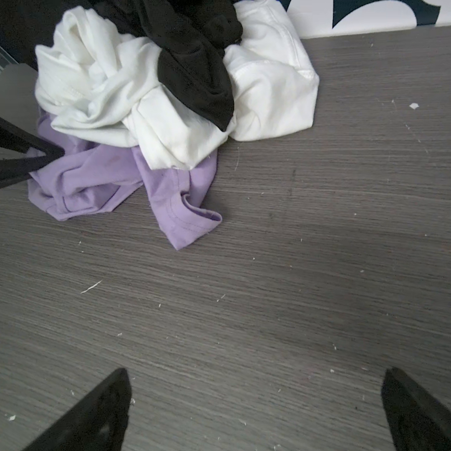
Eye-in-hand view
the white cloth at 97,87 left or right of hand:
left
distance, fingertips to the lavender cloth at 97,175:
26.2 cm
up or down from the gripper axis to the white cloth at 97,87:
up
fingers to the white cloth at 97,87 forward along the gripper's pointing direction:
20.6 cm
